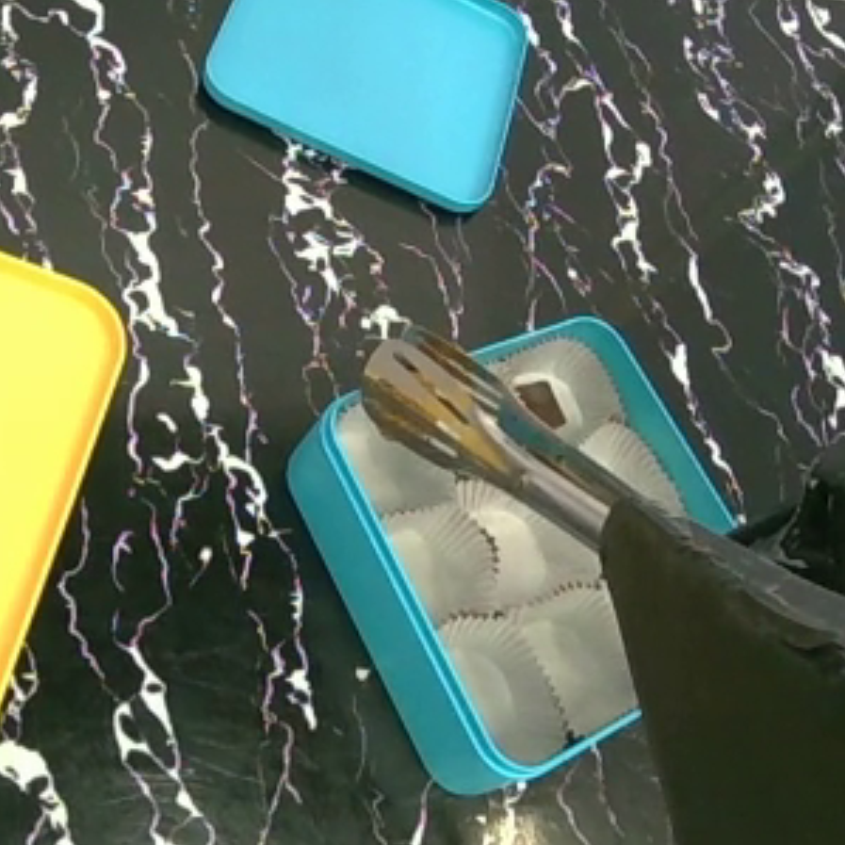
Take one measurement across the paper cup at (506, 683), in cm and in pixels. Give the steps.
Actual span ~ 6.9 cm
Endpoints: (473, 616), (543, 758)
Apparent span = sqrt((543 - 473)**2 + (758 - 616)**2) = 158 px
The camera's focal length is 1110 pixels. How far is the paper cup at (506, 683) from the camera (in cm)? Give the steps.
Depth = focal length * actual span / apparent span = 1110 * 6.9 / 158 = 48.5 cm
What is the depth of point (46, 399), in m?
0.513
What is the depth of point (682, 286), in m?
0.691
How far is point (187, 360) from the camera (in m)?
0.551
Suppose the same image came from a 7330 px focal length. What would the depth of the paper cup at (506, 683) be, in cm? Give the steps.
Depth = focal length * actual span / apparent span = 7330 * 6.9 / 158 = 320.1 cm
